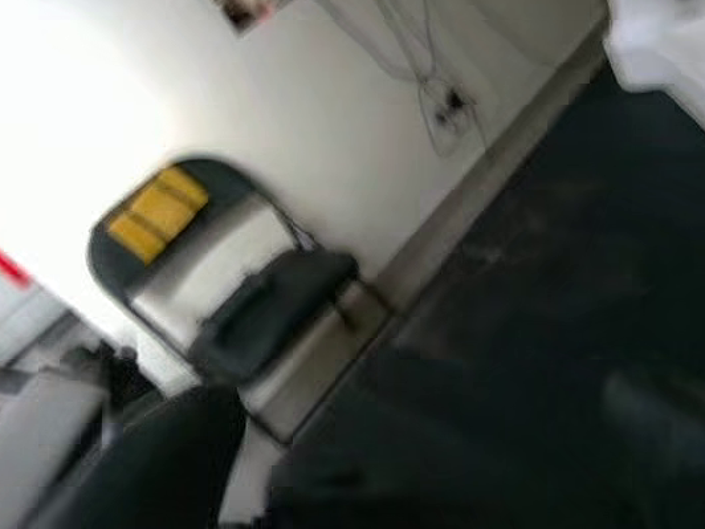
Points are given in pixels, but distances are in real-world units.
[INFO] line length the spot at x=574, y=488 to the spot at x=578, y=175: 21.9 cm
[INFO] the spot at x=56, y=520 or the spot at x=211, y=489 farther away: the spot at x=211, y=489
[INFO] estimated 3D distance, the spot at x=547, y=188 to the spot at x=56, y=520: 35.0 cm
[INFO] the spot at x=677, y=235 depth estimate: 27.6 cm
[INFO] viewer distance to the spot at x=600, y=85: 42.0 cm
